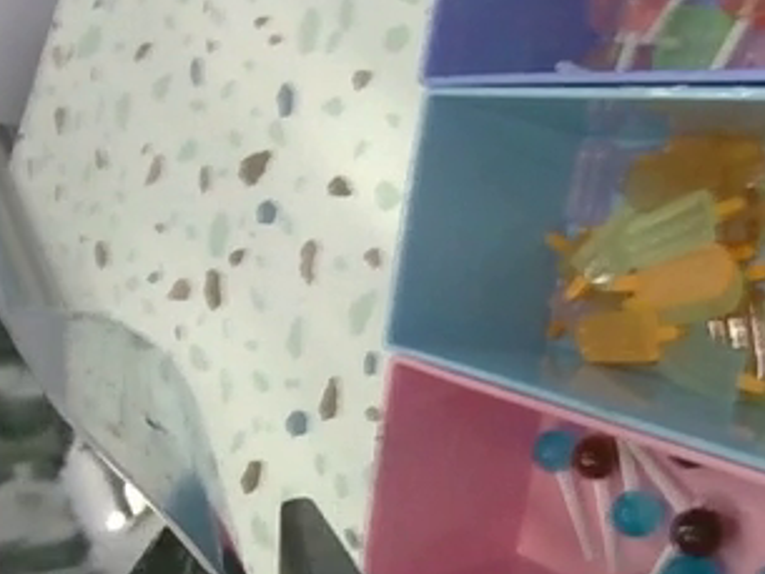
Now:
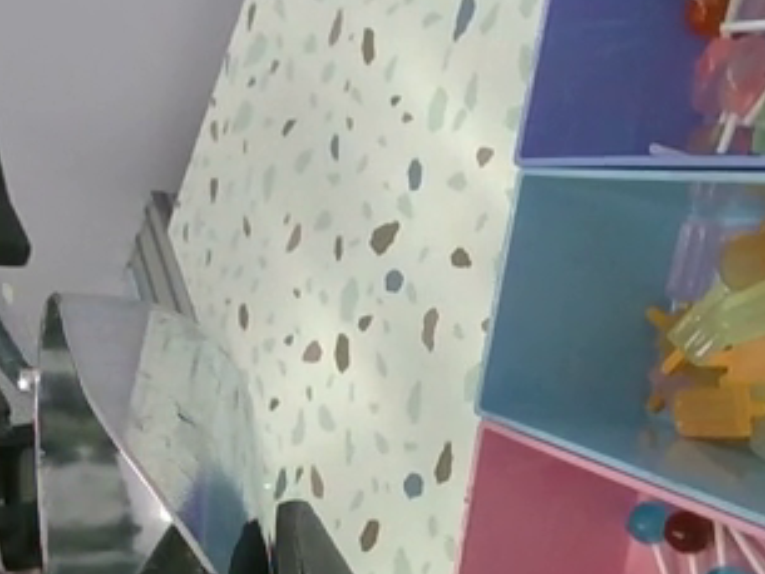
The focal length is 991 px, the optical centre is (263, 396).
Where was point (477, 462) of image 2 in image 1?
[388, 398]
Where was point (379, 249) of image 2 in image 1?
[250, 179]
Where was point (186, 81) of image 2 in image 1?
[24, 2]
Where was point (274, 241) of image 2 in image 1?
[132, 174]
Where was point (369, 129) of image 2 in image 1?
[234, 52]
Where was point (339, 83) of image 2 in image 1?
[198, 4]
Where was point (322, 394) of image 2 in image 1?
[193, 333]
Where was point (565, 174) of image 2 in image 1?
[475, 92]
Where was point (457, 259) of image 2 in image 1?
[335, 188]
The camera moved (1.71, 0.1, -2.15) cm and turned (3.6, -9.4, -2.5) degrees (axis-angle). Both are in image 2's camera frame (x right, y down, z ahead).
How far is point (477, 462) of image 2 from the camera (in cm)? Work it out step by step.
Match in image 1: (388, 398)
Lens distortion: small
Corrected for the turn = (388, 398) rotated by (-3.6, 9.4, 2.5) degrees = (557, 471)
Disparity in x = 557 - 477 = 80 px
Pixels from centre = 557 - 263 = 294 px
Depth = (focal length × move right - pixels from centre × move ahead) / disparity = (991 × 1.71 - 294 × (-2.15)) / 80 = (1694.61 - (-632.1)) / 80 = 2326.71 / 80 = 29.1 cm
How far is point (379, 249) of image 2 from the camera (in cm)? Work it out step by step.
Match in image 1: (250, 179)
Lens distortion: small
Corrected for the turn = (250, 179) rotated by (-3.6, 9.4, 2.5) degrees = (421, 245)
Disparity in x = 421 - 379 = 42 px
Pixels from centre = 421 - 263 = 158 px
Depth = (focal length × move right - pixels from centre × move ahead) / disparity = (991 × 1.71 - 158 × (-2.15)) / 42 = (1694.61 - (-339.7)) / 42 = 2034.31 / 42 = 48.4 cm
